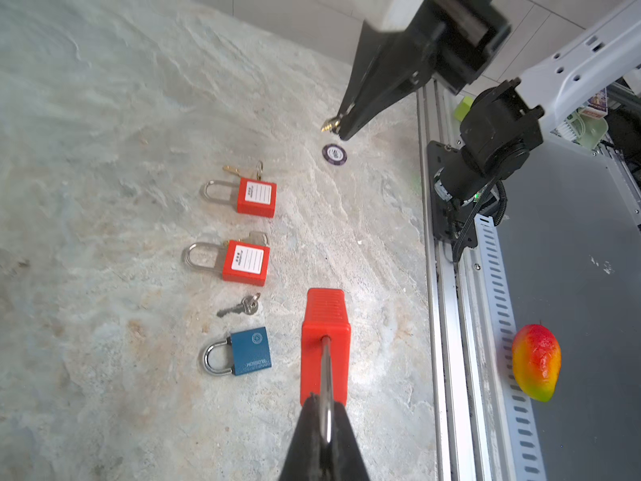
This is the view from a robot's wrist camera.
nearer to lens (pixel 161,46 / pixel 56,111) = pixel 56,111
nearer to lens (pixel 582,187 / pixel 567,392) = pixel 567,392
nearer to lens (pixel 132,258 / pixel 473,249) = pixel 132,258
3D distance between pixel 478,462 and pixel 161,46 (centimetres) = 68.2
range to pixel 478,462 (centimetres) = 27.7
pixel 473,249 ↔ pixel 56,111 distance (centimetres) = 59.0
